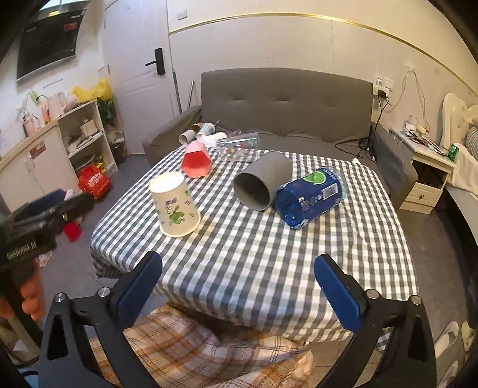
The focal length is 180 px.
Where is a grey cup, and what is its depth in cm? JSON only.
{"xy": [256, 185], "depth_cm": 33.7}
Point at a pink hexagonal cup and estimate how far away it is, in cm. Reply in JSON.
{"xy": [196, 163], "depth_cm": 38.2}
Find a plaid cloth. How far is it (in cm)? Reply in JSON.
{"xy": [244, 268], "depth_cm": 22.4}
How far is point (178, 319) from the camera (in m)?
0.28
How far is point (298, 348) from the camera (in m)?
0.22
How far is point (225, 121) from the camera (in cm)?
117.5
